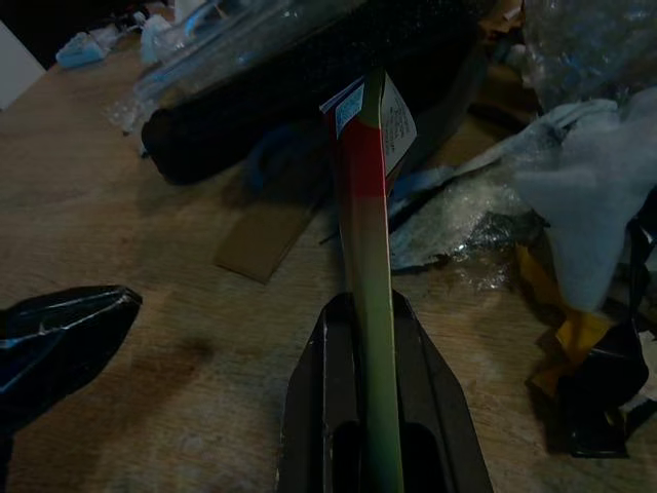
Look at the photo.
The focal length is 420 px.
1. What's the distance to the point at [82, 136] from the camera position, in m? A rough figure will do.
Close to 0.43 metres.
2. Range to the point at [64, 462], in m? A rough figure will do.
Roughly 0.19 metres from the viewpoint.
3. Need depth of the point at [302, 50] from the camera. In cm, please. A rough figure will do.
It's about 20 centimetres away.
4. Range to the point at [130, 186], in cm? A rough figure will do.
33 centimetres or so.
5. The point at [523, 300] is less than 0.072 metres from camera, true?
Nope
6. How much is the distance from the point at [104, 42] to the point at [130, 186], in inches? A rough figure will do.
It comes to 14 inches.
